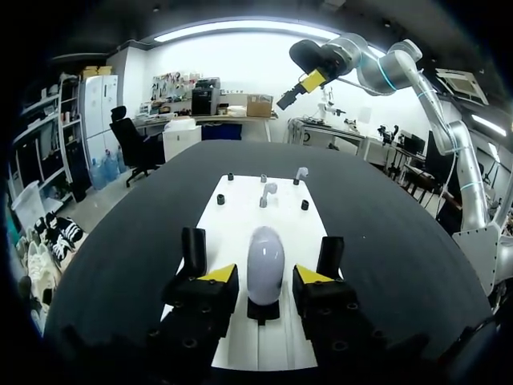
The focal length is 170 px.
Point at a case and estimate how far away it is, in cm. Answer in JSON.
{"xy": [266, 257], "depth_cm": 9.8}
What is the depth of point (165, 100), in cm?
239.9
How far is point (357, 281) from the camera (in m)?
0.15
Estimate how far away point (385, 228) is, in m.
0.23
